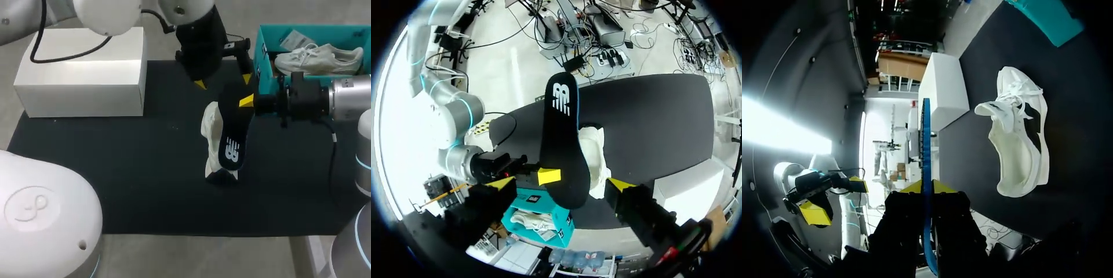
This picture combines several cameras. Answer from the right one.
Say which is nearer to the lens: the shoe located at <1019, 145> or the surface at <865, 91>.
(A) the shoe located at <1019, 145> (B) the surface at <865, 91>
=> (A) the shoe located at <1019, 145>
How far does the surface at <889, 167> lie from the point of view of this shot?
(A) 4.1 metres (B) 2.0 metres
=> (A) 4.1 metres
how about the surface at <990, 123>, is it farther than 0.16 metres from the camera
(A) Yes (B) No
=> (A) Yes
Please determine how far apart the surface at <865, 91> and the shoe located at <1019, 145> are.
(A) 9.1 metres (B) 3.4 metres (C) 5.6 metres
=> (C) 5.6 metres
From the surface at <848, 143>, how far is the surface at <1016, 157>?
(A) 2.4 metres (B) 20.6 metres (C) 5.0 metres (D) 10.1 metres
=> (C) 5.0 metres
Checking: how far is the surface at <843, 125> from the surface at <889, 167>?
(A) 1.1 metres (B) 5.3 metres (C) 2.4 metres (D) 11.6 metres
=> (C) 2.4 metres
Which is closer to where the photo was taken from, the surface at <848, 143> or the surface at <1016, 157>?
(A) the surface at <1016, 157> (B) the surface at <848, 143>
=> (A) the surface at <1016, 157>
Looking at this photo, what's the depth of the surface at <843, 125>?
(A) 8.0 metres (B) 3.9 metres (C) 16.4 metres
=> (B) 3.9 metres
